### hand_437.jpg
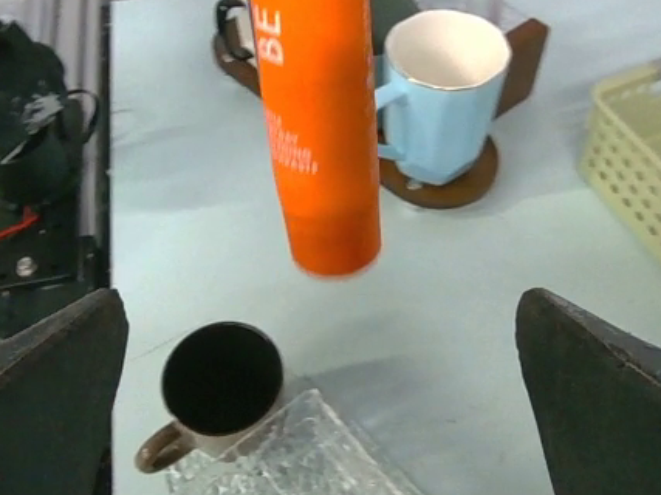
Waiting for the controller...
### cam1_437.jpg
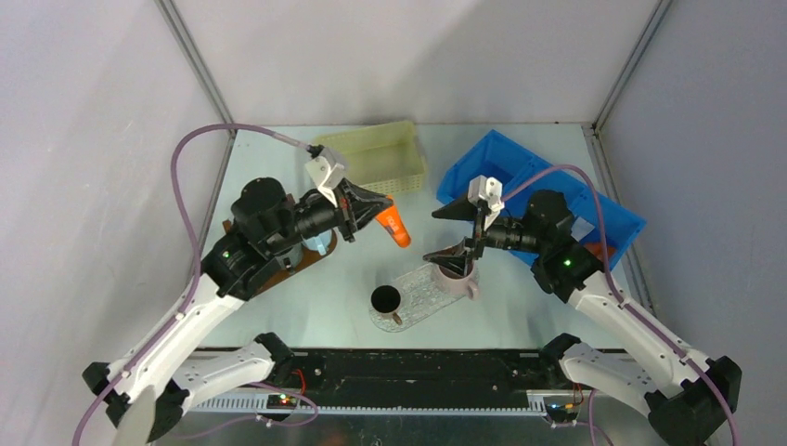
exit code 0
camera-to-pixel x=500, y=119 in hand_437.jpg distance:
595 millimetres.
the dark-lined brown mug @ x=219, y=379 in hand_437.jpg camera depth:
394 millimetres.
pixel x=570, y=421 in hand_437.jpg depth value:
118 millimetres.
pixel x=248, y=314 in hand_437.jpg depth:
486 millimetres.
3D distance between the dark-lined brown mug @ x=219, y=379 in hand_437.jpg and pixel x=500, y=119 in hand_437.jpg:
353 millimetres.
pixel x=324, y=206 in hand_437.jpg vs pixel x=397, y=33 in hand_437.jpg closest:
Pixel x=324, y=206 in hand_437.jpg.
